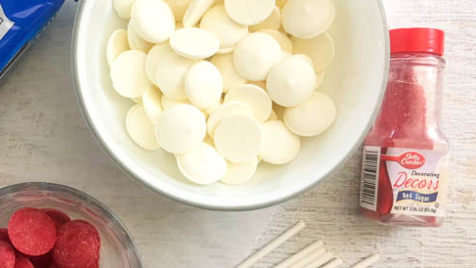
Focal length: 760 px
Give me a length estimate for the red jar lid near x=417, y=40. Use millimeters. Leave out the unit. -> 28
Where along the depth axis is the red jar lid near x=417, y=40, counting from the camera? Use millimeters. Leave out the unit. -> 402
